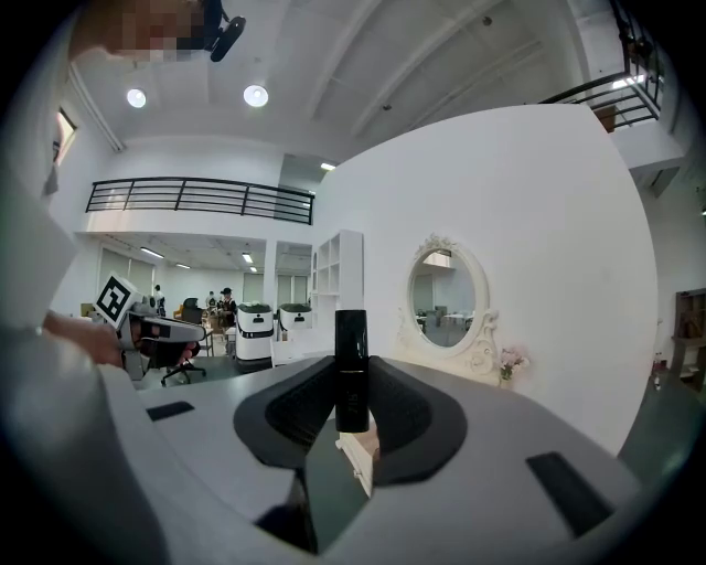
[request] Give a pixel on a black makeup tube, and its distance along the optical axis in metres. Format: JSON
[reply] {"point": [350, 370], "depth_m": 0.1}
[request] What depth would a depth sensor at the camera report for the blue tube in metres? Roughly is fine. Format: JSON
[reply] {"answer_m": null}
